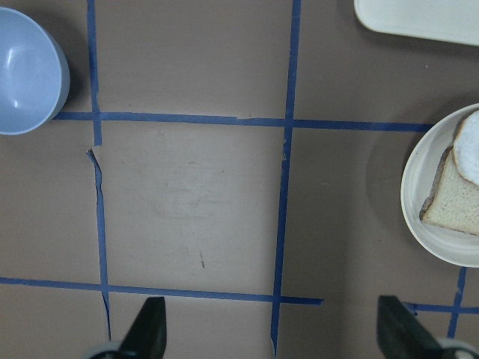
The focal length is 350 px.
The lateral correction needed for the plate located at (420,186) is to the right.
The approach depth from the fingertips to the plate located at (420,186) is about 27.1 cm.
